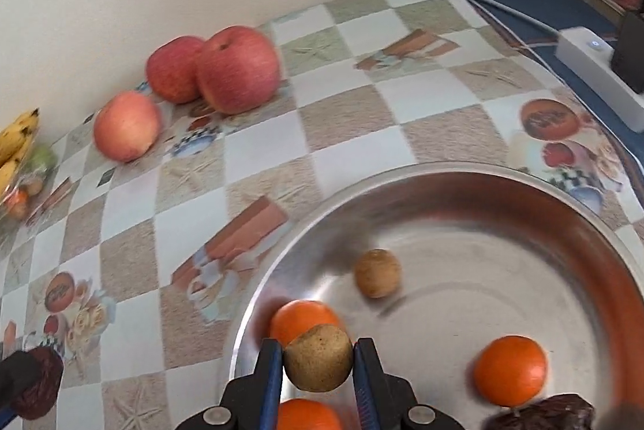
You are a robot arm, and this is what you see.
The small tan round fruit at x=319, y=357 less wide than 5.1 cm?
Yes.
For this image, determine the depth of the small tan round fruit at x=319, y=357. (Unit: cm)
11 cm.
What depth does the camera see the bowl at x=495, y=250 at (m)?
0.18 m.
